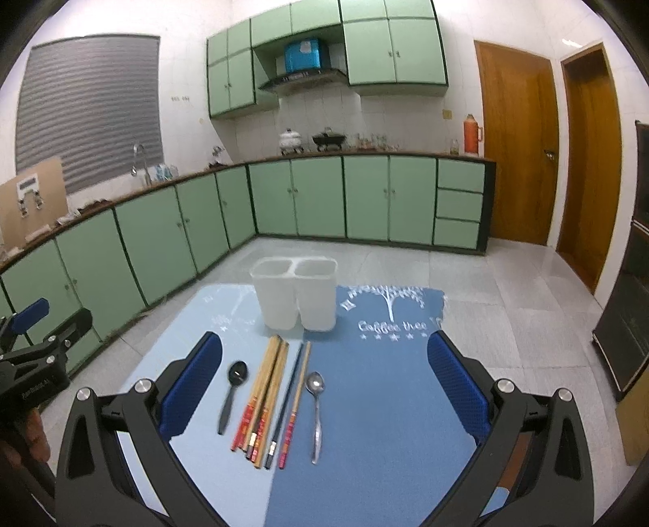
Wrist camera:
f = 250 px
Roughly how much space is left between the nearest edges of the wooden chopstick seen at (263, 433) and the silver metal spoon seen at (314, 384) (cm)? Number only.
4.2
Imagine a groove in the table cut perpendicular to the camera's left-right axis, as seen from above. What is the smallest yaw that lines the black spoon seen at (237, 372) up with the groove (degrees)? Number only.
10
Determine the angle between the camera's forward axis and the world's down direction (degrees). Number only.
63
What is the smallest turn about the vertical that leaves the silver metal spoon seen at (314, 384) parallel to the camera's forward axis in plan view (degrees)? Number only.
2
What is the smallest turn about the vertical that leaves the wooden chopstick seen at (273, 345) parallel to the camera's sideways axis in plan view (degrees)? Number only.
83
